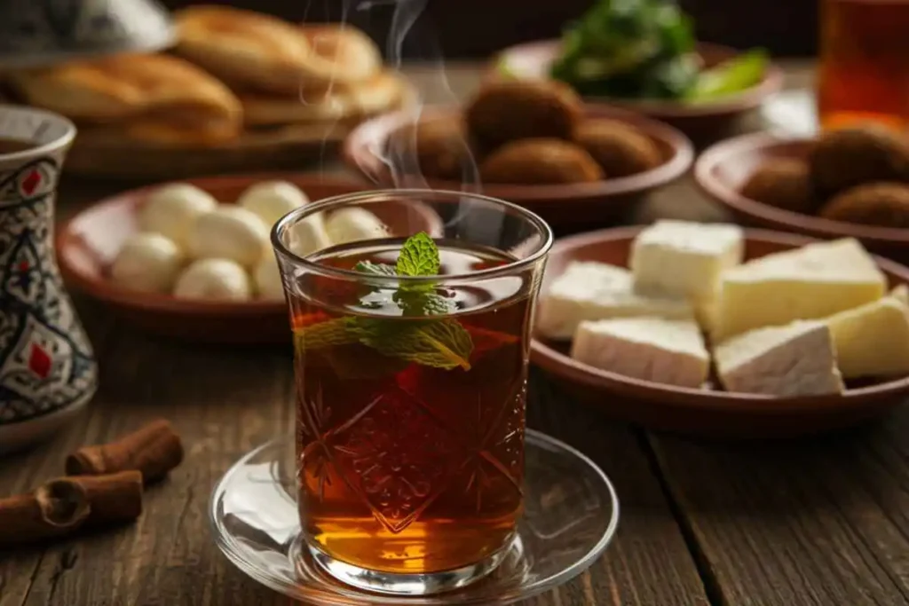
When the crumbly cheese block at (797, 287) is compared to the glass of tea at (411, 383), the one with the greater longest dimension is the glass of tea.
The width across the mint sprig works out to 0.038 meters.
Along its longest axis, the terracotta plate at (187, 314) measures 0.119 meters.
